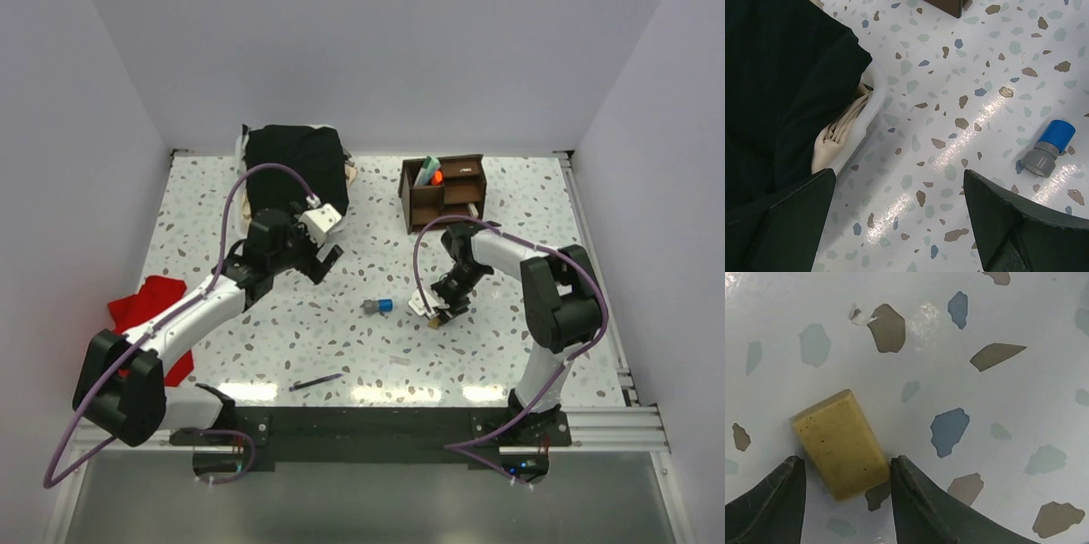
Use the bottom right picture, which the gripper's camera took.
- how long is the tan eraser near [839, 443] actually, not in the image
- 3.4 centimetres
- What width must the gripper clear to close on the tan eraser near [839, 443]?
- 2.2 centimetres
